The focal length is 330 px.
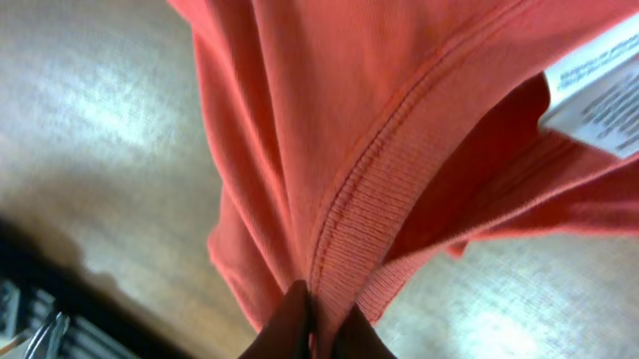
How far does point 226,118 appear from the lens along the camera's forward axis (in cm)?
15.4

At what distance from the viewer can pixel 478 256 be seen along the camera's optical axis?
6.80 inches

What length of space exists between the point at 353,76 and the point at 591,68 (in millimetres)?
73

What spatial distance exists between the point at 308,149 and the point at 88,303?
0.856 ft

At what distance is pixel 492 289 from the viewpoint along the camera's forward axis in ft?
0.58

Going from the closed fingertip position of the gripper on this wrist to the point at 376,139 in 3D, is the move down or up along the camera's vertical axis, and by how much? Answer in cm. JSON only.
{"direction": "up", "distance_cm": 4.4}

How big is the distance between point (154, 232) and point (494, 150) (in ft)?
0.72

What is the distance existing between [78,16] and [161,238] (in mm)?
152

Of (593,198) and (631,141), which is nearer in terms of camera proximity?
(631,141)

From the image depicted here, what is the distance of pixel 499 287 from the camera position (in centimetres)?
17.4

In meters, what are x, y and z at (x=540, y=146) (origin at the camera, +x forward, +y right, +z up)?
(0.115, 0.080, 0.012)

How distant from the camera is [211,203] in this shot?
0.21m

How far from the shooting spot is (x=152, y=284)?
0.809ft

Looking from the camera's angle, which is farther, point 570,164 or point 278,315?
point 570,164

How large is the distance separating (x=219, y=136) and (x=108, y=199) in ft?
0.45

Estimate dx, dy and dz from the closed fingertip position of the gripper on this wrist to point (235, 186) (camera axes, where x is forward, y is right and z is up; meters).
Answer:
(0.059, -0.038, 0.031)

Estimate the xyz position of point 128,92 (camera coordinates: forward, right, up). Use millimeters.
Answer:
(204, -120, 55)

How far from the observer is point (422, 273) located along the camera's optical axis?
0.603 ft

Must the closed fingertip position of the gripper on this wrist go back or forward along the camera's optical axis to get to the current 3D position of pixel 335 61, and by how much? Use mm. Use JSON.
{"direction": "forward", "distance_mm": 23}

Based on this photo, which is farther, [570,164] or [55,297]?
[55,297]

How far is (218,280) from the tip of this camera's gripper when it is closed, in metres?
0.15

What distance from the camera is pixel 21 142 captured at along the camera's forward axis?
24.3 cm

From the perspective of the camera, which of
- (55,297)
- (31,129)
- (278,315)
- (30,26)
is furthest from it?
(55,297)

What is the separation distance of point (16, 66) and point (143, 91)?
10.5 cm

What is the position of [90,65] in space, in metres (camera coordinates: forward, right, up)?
(0.207, -0.146, 0.073)

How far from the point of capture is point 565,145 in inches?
4.33

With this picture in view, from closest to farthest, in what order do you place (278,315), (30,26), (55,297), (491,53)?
(278,315), (491,53), (30,26), (55,297)
